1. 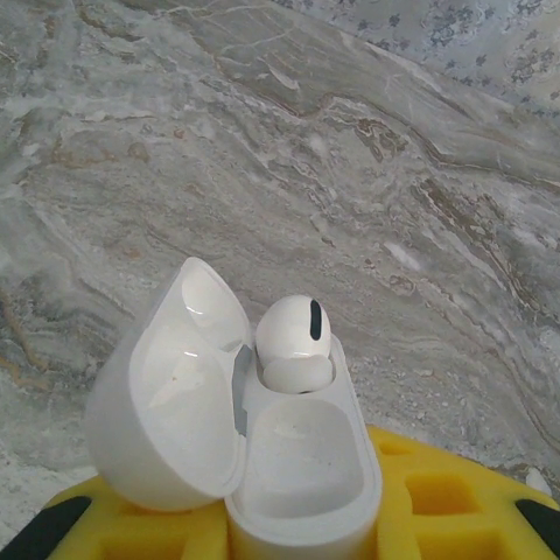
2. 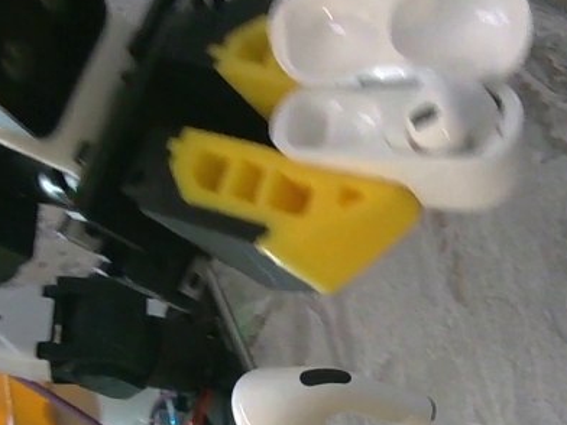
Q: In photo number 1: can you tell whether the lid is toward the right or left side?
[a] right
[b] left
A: b
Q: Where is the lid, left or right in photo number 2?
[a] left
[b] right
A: b
